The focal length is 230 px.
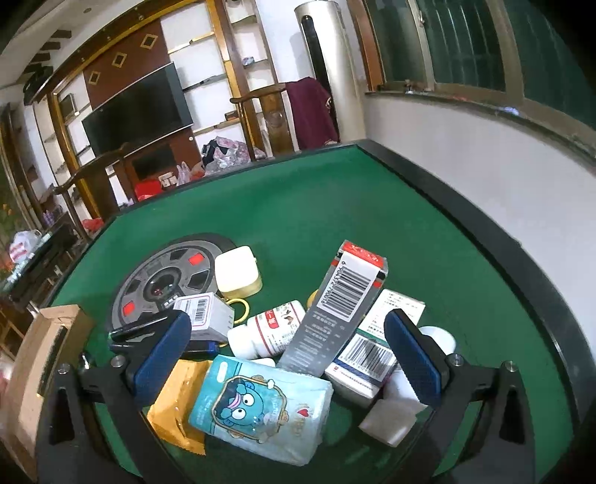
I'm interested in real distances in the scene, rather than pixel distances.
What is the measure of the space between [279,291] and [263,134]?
6.777 feet

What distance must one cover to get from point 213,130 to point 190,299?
2.165 m

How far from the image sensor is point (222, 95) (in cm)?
172.8

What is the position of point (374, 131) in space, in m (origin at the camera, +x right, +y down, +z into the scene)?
(0.747, -0.969, 1.680)

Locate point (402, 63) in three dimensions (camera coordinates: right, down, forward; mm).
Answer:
(832, -1308, 1100)

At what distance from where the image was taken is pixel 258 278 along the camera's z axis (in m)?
0.230

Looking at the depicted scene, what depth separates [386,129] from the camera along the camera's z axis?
1.504m

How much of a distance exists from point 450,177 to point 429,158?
20.9cm

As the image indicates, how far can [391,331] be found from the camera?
97mm

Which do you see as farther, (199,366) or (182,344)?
(199,366)

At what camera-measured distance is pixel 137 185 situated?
2.056m

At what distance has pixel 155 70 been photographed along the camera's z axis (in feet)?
4.597

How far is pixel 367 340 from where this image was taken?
12.5 cm

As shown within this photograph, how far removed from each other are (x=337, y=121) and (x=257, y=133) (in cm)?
73.5

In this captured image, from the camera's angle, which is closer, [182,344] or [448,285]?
[182,344]

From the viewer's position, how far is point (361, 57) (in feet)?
4.393

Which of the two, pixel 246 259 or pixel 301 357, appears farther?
pixel 246 259

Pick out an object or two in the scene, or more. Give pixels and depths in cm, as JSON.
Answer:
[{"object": "cream case", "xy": [238, 272], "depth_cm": 23.5}, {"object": "grey barcode carton", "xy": [335, 309], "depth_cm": 11.3}, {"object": "grey round panel", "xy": [168, 283], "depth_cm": 27.6}, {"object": "blue cartoon tissue pack", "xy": [261, 406], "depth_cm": 10.2}, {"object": "white pill bottle", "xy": [268, 328], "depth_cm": 15.7}, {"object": "yellow sachet", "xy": [179, 398], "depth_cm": 12.1}]
